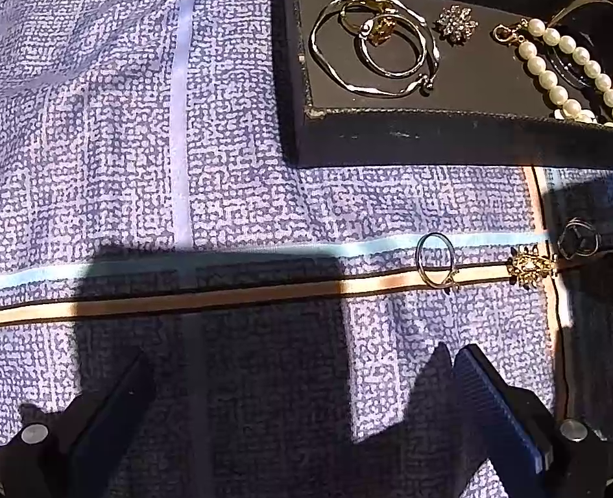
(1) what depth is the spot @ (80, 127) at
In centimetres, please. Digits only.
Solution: 12.7
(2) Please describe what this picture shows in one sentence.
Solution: The picture shows a dark box containing jewellery, with further small pieces of jewellery lying on a patterned fabric crossed by coloured stripes, and the two dark fingers of a gripper at the lower edge.
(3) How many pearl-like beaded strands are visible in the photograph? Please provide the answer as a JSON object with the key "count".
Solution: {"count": 1}
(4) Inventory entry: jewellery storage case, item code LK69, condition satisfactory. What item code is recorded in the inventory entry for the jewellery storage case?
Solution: Item code LK69
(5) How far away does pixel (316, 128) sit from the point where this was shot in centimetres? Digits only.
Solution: 10.9
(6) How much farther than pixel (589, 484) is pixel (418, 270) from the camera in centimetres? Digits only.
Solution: 8.8
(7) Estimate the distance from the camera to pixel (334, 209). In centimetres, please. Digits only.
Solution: 14.0
